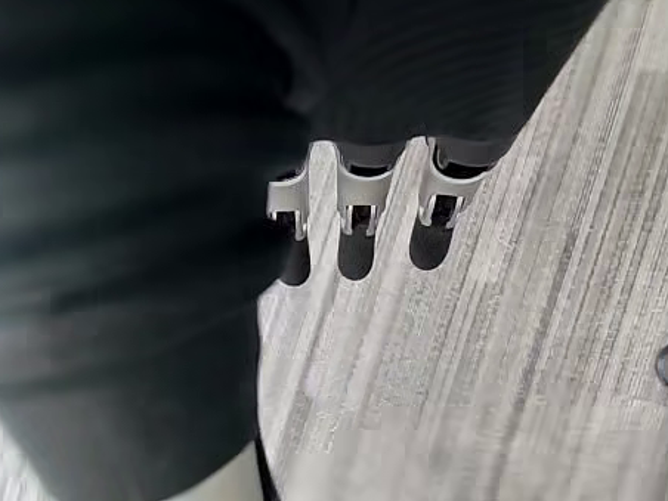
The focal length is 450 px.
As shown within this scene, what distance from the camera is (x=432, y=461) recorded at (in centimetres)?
55.8

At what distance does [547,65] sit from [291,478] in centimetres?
65.6

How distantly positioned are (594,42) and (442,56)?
0.66 m

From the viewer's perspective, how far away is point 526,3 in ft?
0.23

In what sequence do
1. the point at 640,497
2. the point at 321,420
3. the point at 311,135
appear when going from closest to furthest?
the point at 311,135
the point at 640,497
the point at 321,420

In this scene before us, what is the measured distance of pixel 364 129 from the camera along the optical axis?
0.312ft

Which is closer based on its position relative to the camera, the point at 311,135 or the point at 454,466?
the point at 311,135

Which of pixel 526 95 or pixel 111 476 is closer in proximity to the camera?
pixel 111 476

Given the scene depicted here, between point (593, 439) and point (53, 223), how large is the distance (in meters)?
0.61

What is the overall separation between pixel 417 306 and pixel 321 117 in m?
0.55

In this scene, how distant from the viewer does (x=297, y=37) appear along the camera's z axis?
0.06 metres

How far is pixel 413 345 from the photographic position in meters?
0.60

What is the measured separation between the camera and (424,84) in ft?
0.27

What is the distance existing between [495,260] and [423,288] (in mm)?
99

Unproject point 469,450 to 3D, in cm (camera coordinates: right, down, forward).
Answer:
(17.3, 25.4, 54.7)

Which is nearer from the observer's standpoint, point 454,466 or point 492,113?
point 492,113

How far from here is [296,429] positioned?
635 mm

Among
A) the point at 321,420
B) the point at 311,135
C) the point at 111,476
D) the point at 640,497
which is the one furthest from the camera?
the point at 321,420

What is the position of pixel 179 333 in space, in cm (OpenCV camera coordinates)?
(-1.9, 1.0, 5.4)

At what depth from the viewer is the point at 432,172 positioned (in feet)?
0.47

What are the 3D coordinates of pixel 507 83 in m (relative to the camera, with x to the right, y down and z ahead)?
(0.032, -0.031, 0.089)

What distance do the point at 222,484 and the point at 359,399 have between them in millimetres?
584

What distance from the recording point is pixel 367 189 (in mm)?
156
